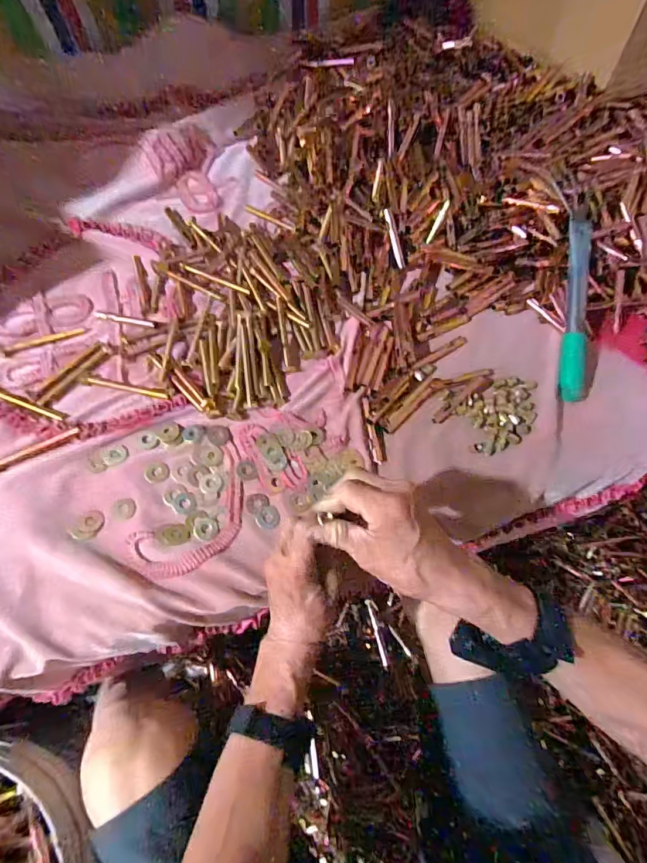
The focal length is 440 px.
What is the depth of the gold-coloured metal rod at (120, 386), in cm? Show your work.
Edges: (81, 379), (169, 396)
Actual span parallel to the image plane ≈ 10.9 cm
Span in the image = √((169 − 81)² + (396 − 379)²) = 90 px
Depth = focal length × actual span / span in the image = 440 × 10.9 / 90 = 53.3 cm
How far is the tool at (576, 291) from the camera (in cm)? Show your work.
Edges: (578, 206), (572, 402)
Actual span parallel to the image plane ≈ 25.5 cm
Span in the image = √((578 − 572)² + (402 − 206)²) = 196 px
Depth = focal length × actual span / span in the image = 440 × 25.5 / 196 = 57.2 cm
